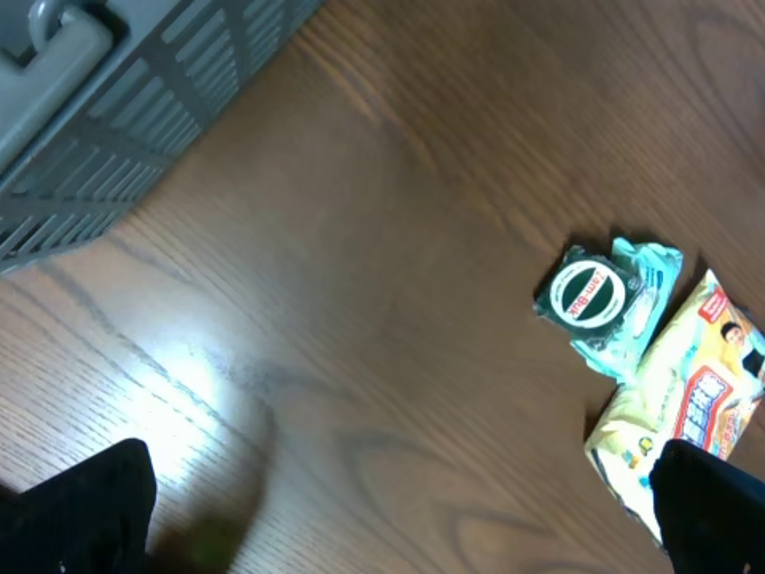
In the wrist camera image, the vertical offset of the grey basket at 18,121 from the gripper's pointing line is 2.1 in up.
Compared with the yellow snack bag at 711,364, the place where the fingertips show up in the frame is lower.
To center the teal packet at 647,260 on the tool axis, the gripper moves 8.0 in right and 3.6 in down.
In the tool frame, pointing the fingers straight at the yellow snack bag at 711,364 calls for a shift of 10.5 in right and 7.0 in down.
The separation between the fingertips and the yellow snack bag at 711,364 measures 17.0 in.
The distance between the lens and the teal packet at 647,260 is 16.5 in.
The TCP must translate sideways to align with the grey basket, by 3.5 in left.
